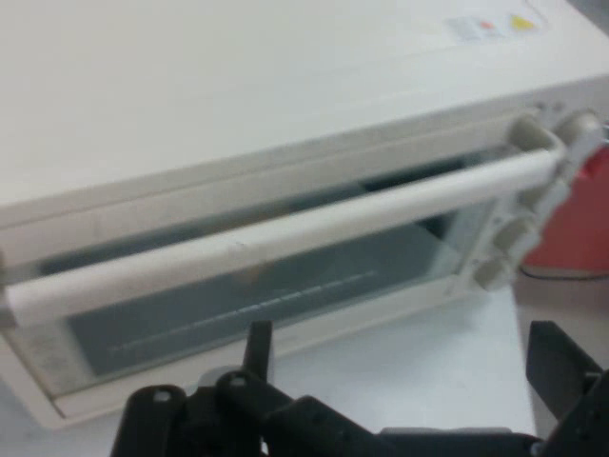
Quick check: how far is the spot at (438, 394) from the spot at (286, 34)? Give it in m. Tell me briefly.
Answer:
Going straight from the spot at (438, 394) to the spot at (286, 34) covers 0.37m.
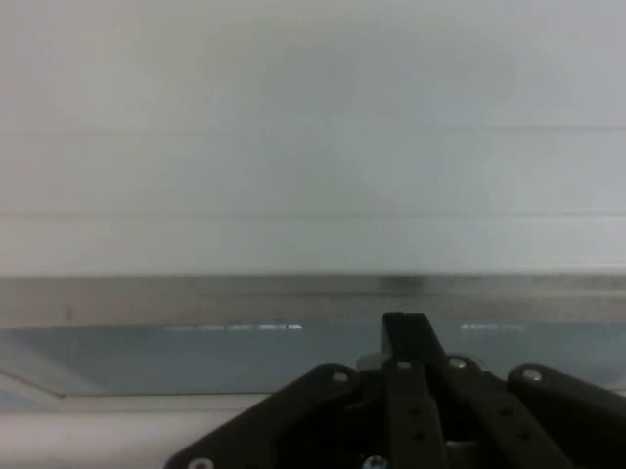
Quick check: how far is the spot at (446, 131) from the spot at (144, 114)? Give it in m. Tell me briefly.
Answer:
Going straight from the spot at (446, 131) to the spot at (144, 114) covers 0.11m.
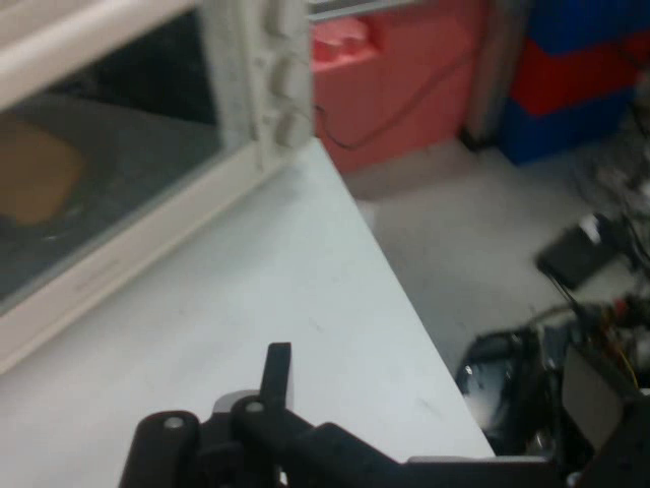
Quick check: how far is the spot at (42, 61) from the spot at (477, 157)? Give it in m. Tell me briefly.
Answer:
Going straight from the spot at (42, 61) to the spot at (477, 157) covers 1.17m.
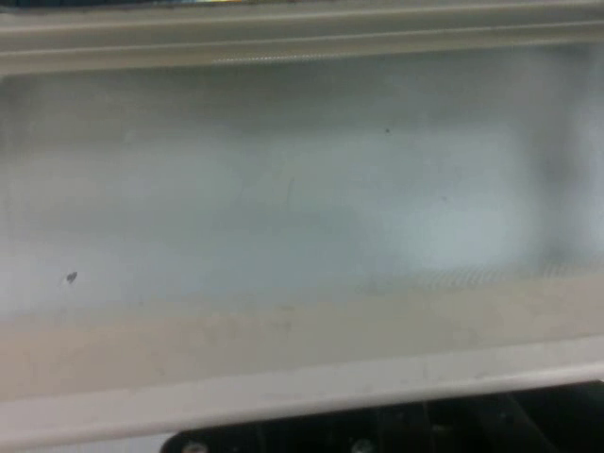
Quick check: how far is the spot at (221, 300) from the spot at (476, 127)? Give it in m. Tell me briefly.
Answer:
Going straight from the spot at (221, 300) to the spot at (476, 127) covers 0.18m.
